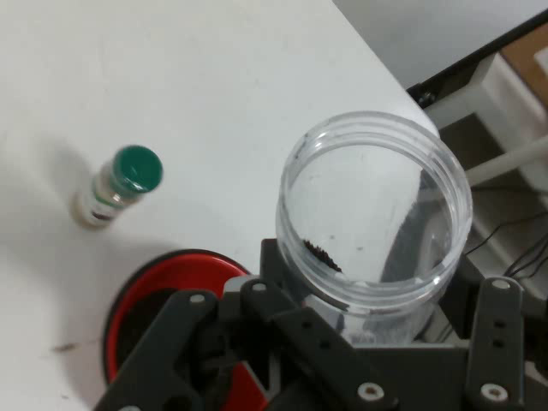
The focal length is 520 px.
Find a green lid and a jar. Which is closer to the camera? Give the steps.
Green lid: at (138, 170), depth ≈ 37.5 cm
Jar: at (354, 205), depth ≈ 18.7 cm
Compare the depths: 18.7 < 37.5
Closer to the camera: jar
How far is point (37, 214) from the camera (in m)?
0.429
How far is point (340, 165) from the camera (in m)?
0.184
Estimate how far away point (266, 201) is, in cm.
56.9
